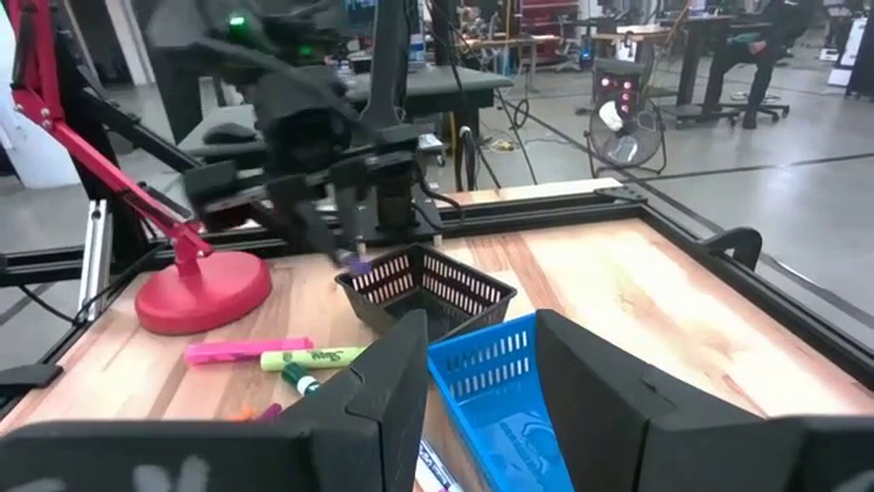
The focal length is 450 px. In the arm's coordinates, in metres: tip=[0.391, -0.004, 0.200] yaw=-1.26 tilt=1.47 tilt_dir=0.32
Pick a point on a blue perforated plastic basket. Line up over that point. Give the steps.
Blue perforated plastic basket: at (499, 376)
Where the gripper would land: below the picture
Gap right in the picture ≈ 0.036 m
Gap up in the picture ≈ 0.201 m
Picture right, in the arm's axes = (cos(yaw), sin(yaw)) = (cos(-1.26), sin(-1.26)) = (0.306, -0.952)
Picture up, in the arm's axes = (-sin(yaw), cos(yaw)) = (0.952, 0.306)
Move = gap right × picture right + gap up × picture up = 0.036 × (0.306, -0.952) + 0.201 × (0.952, 0.306) = (0.202, 0.027) m
Target = tip + move = (0.391, -0.004) + (0.202, 0.027) = (0.593, 0.023) m
Length of the move = √(0.202² + 0.027²) = 0.204 m
Lined up to begin with (within 0.02 m)? 0.204 ≥ 0.02, so no
